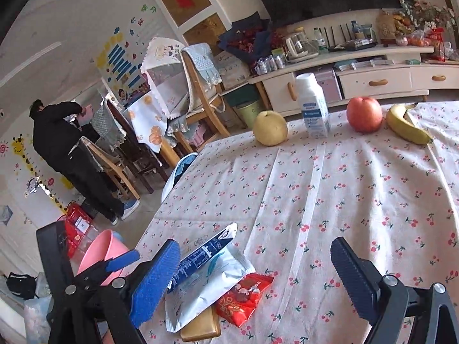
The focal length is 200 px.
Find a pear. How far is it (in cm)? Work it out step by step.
Pixel: (270, 128)
Opposite edges: (265, 110), (273, 146)
Size in pixels = √((273 − 265)² + (146 − 110)²) = 37 px
Actual size ≈ 8.4 cm
Distance from the camera = focal length × actual size ÷ size in pixels = 200 × 8.4 ÷ 37 = 45.4 cm
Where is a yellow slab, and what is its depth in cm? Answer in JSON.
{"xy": [201, 326], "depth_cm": 19.5}
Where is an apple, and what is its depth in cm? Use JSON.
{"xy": [365, 113], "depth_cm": 31.6}
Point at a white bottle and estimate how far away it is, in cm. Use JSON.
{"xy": [312, 106], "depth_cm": 35.2}
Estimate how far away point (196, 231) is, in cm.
34.6
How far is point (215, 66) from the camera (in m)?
1.382
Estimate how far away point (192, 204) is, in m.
0.418
